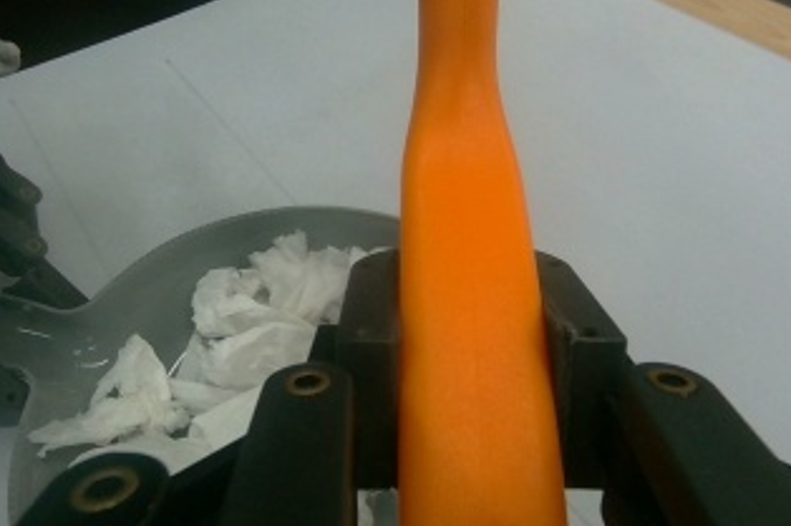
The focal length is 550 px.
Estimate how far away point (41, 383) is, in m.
0.194
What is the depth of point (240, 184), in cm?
29.0
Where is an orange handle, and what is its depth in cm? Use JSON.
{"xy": [479, 484], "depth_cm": 7.2}
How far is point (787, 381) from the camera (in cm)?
21.3
